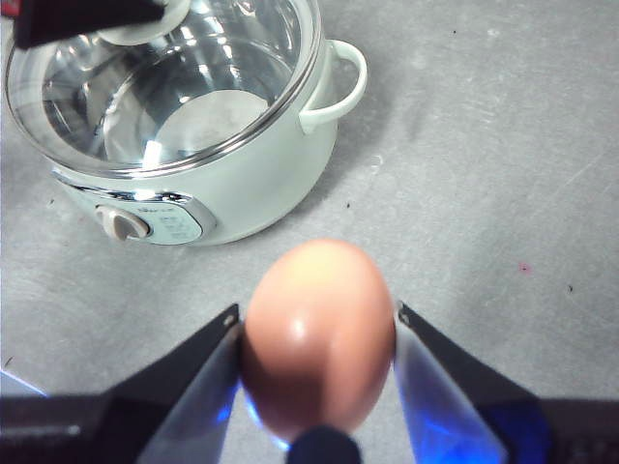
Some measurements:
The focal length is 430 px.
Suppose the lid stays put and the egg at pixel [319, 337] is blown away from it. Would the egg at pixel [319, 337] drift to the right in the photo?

yes

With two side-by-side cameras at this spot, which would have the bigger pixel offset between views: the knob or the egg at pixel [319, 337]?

the egg

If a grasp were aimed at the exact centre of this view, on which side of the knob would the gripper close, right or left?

right

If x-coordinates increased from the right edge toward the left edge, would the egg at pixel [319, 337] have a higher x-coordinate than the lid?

no

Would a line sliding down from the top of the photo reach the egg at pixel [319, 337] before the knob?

no

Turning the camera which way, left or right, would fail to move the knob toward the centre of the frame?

right

